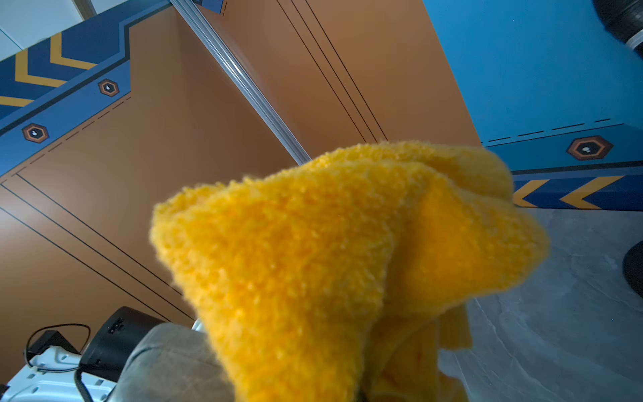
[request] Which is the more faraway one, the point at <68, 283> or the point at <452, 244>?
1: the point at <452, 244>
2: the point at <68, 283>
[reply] 2
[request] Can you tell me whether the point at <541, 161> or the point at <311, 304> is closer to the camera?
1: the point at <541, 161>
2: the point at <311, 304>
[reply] 2
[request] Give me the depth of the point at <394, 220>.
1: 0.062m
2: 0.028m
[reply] 1
